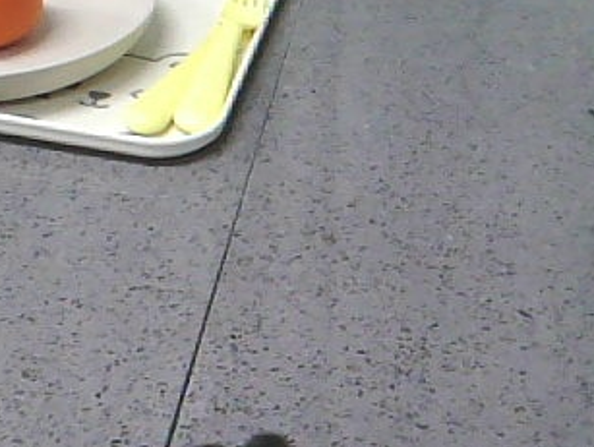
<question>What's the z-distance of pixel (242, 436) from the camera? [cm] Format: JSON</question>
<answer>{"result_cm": 31.9}</answer>
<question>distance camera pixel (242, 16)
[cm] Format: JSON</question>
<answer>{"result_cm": 55.2}</answer>
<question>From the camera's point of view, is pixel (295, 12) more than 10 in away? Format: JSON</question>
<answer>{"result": true}</answer>
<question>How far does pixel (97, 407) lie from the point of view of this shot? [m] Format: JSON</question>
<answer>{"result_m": 0.321}</answer>
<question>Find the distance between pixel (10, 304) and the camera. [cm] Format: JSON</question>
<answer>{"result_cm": 35.8}</answer>
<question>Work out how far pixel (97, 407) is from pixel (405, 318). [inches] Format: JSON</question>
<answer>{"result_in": 5.0}</answer>
